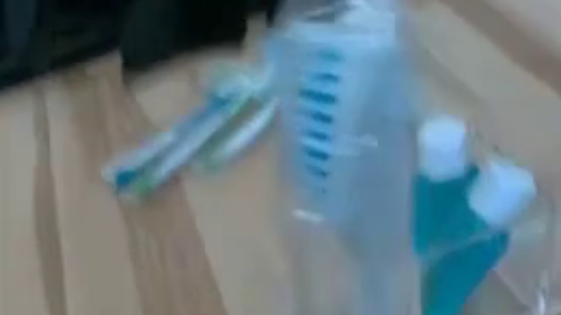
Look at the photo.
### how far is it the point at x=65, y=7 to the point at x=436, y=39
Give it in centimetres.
around 37.7 cm

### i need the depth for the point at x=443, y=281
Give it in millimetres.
around 315 mm

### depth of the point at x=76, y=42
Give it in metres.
around 0.670 m

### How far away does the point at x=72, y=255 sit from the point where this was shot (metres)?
around 0.453 m

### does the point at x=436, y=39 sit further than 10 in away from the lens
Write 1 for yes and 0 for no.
1

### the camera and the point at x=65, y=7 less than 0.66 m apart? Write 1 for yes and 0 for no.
1

